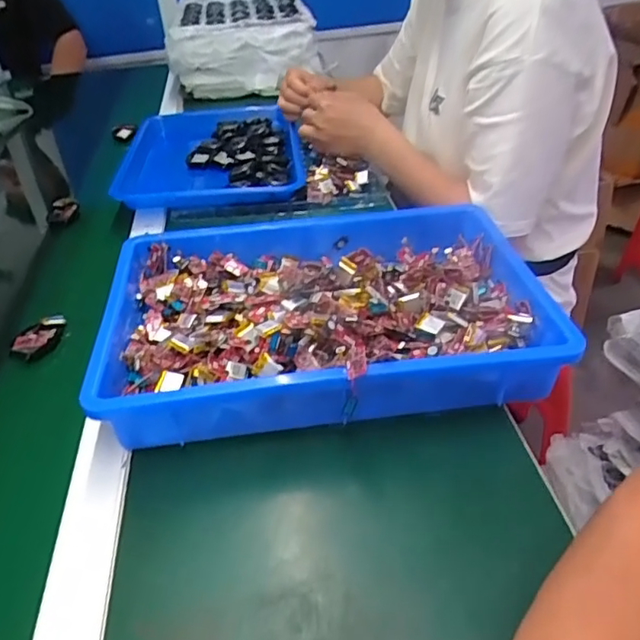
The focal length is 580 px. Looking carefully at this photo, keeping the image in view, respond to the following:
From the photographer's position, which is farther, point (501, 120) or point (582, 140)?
point (582, 140)

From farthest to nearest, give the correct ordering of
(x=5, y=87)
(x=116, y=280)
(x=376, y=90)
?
(x=5, y=87) → (x=376, y=90) → (x=116, y=280)

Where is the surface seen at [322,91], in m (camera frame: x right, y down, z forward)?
(0.004, -0.317, 0.808)

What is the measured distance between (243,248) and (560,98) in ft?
1.29

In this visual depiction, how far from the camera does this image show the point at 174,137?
3.154 ft

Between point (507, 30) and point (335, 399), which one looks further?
point (507, 30)

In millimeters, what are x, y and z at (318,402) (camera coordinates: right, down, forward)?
(-1, 61, 432)

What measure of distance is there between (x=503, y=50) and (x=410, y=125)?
10.73 inches

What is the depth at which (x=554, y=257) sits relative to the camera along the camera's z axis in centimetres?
79.7

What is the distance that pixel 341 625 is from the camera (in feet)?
1.11

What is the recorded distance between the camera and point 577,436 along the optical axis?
0.80m

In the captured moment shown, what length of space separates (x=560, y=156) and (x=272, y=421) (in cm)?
48.7

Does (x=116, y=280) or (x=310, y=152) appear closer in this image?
(x=116, y=280)

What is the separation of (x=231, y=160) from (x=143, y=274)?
0.30 meters

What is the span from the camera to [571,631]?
0.941 feet

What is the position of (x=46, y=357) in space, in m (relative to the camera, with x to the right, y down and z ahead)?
(-0.261, 0.036, 0.556)

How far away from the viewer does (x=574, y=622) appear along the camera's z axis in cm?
28.9

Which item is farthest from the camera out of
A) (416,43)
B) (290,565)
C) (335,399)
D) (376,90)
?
(376,90)

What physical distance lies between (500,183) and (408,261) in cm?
16.6

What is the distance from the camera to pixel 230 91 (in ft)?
3.71

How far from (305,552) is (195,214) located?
0.49 m

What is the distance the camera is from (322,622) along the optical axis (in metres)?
0.34

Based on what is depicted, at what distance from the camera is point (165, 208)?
0.74 meters
